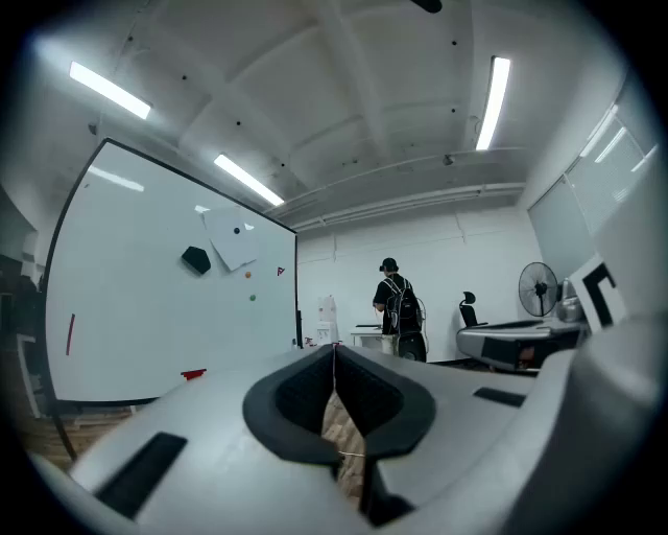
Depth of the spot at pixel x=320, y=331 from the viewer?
2.9 m

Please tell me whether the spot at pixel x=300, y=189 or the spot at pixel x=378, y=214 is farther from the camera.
The spot at pixel x=300, y=189

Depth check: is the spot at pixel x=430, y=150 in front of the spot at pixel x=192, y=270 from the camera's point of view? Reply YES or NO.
NO

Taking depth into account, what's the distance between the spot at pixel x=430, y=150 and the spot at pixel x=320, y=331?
4.2 m

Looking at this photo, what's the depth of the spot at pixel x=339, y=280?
3.3 m

